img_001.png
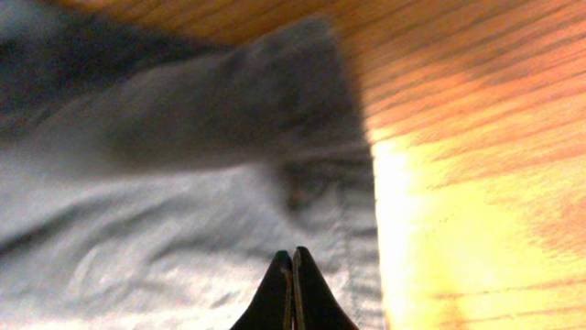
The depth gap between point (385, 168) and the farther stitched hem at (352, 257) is 0.024 meters.
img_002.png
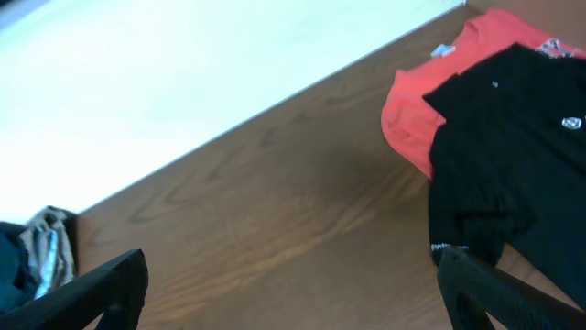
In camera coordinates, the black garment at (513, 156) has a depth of 0.437 meters.
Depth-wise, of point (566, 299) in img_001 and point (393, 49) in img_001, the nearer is point (393, 49) in img_001.
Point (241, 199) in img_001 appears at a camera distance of 0.120 meters.
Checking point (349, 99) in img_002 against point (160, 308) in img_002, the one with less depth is point (160, 308) in img_002.
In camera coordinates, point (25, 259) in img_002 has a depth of 0.602 meters.
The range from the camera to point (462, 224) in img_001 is 0.118 meters.
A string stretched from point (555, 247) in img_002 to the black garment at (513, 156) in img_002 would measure 0.136 meters.
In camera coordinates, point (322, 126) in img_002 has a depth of 0.612 meters.
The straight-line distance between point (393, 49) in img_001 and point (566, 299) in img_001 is 0.145 meters.
